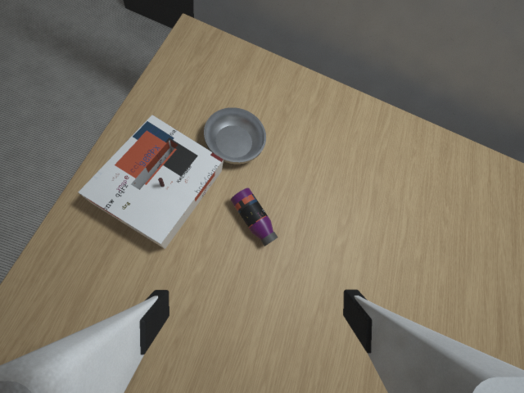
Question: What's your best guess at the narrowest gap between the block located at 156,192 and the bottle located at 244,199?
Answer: 4.9 cm.

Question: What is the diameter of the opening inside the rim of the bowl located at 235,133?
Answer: 11.6 cm.

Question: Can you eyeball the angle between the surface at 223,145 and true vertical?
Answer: 90°.

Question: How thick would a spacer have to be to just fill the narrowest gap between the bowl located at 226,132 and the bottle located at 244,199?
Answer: 5.2 cm.

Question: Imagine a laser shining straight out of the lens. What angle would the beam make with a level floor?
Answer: 68°.

